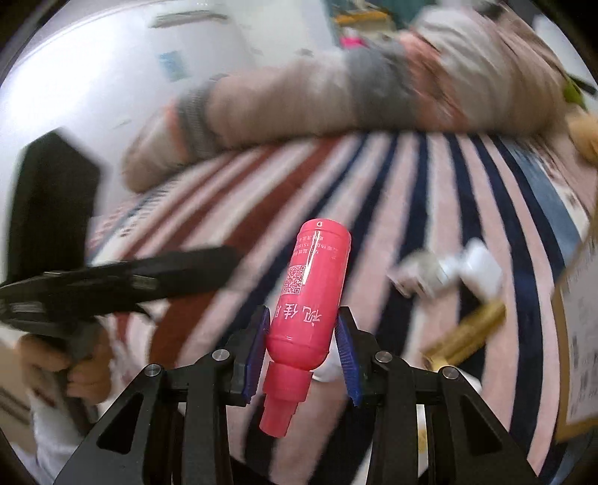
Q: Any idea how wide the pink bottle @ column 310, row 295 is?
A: Around 0.030 meters
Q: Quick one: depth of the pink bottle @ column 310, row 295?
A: Around 0.107 meters
